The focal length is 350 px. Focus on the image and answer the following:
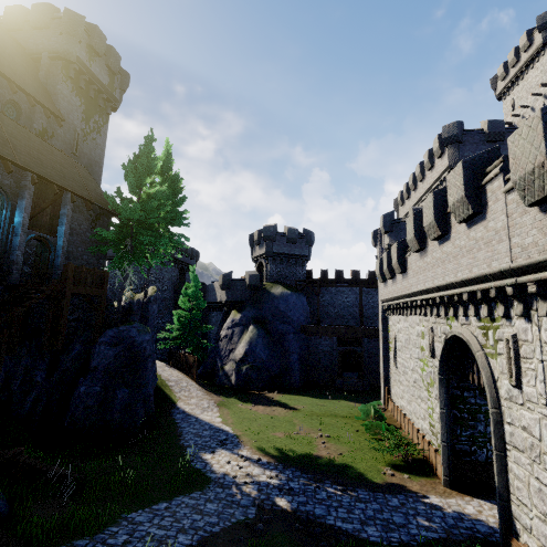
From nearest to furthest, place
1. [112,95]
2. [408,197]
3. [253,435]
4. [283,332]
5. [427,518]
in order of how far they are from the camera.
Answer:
[427,518], [253,435], [112,95], [283,332], [408,197]

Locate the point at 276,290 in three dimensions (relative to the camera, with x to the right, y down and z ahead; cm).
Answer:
(33, 174, 3999)

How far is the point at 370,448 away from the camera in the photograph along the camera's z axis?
18.5m

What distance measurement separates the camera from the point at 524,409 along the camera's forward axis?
33.1ft

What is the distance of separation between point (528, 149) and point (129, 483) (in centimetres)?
1719

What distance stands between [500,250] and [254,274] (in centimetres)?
3158

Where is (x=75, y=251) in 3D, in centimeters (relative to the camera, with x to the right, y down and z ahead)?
(-1253, -146, 2217)

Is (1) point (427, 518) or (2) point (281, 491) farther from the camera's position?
(2) point (281, 491)

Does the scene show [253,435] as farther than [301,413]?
No

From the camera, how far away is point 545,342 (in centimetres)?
911

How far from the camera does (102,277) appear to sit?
19.8 m

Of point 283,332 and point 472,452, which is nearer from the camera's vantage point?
point 472,452

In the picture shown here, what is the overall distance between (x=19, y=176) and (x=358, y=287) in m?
36.2

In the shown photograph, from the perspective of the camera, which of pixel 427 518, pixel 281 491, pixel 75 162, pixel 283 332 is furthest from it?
pixel 283 332

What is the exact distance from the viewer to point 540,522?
375 inches

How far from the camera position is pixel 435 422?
17.5m

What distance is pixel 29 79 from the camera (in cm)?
2212

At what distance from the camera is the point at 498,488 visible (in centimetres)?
1120

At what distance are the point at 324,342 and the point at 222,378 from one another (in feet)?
35.7

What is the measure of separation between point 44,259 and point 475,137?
33.5 metres

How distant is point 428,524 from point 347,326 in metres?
25.2

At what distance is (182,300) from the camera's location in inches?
1481

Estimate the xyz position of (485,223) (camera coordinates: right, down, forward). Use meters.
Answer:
(6.55, -1.57, 10.93)
